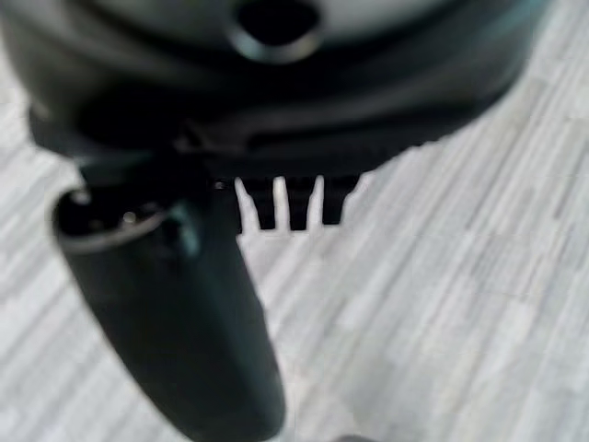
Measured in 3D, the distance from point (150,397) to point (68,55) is 3.2 inches.
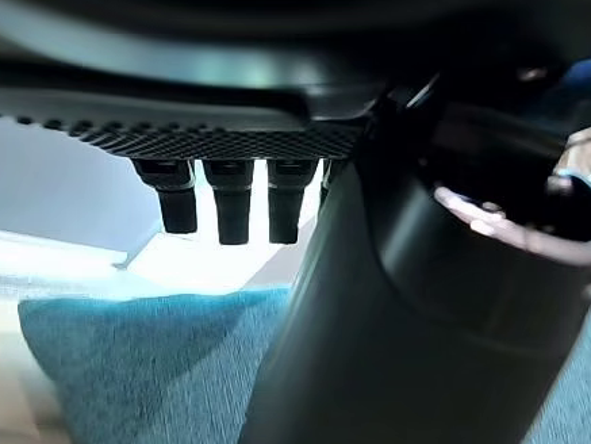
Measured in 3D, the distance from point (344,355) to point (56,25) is 2.5 inches.
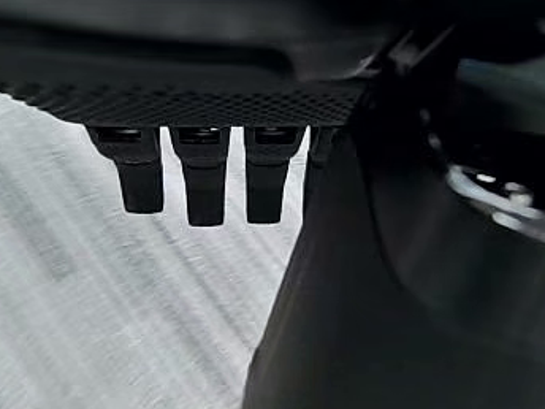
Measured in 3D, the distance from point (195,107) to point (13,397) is 21.5 inches.
